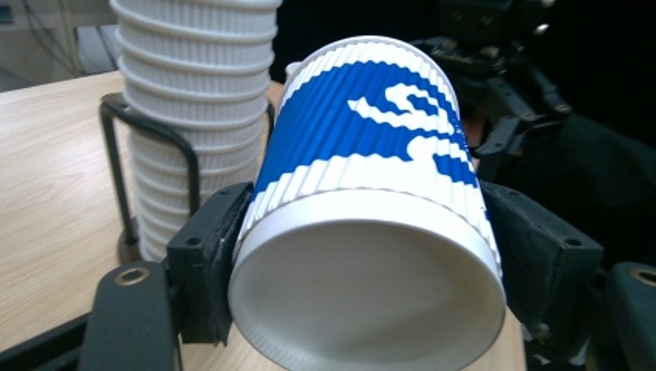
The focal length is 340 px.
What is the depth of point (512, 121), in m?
0.181
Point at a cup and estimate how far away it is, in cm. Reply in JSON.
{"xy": [370, 192], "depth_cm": 6.2}
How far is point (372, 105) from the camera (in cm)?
8.1
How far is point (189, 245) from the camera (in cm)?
6.9
